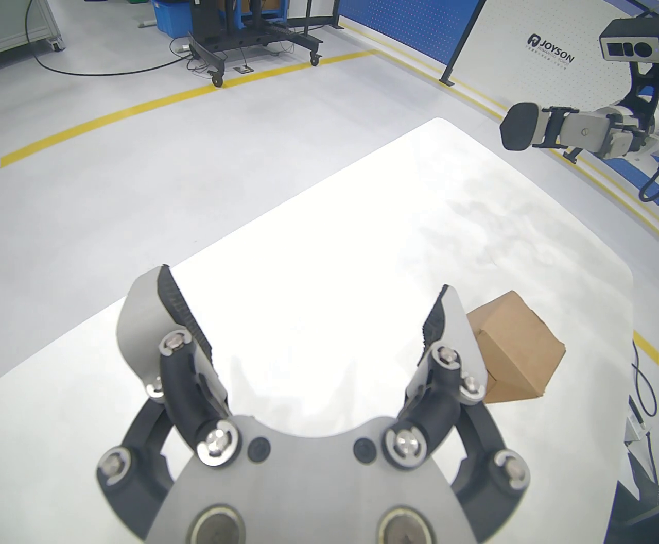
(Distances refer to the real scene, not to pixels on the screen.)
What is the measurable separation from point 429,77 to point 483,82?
53.6 centimetres

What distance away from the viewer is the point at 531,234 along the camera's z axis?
1.516 feet

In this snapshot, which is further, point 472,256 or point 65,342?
point 472,256

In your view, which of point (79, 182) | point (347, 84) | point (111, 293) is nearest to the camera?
point (111, 293)

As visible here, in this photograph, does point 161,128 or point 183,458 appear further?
point 161,128

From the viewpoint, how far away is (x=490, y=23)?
6.351 ft

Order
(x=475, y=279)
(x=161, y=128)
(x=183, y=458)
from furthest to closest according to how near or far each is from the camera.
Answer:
(x=161, y=128) → (x=475, y=279) → (x=183, y=458)

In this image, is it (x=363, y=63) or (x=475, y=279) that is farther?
(x=363, y=63)

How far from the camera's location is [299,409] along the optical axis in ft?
0.770

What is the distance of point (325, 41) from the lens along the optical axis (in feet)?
8.164

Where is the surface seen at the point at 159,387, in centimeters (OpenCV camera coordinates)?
(-5.0, 3.5, 7.6)

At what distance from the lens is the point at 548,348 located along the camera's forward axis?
0.794 feet

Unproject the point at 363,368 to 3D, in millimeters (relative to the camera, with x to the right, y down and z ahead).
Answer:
(54, 101, 270)

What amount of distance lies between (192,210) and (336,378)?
1085 mm

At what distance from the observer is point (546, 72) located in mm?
1874

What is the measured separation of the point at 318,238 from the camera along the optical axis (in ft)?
1.133

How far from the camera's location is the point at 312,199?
0.380 m

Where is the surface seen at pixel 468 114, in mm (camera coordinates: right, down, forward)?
(1432, -1508, 2197)

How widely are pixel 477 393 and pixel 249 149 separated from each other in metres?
1.552

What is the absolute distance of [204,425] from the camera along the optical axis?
0.211ft

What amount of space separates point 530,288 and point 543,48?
9.266ft

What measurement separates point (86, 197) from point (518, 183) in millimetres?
1558

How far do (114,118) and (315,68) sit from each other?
1635mm
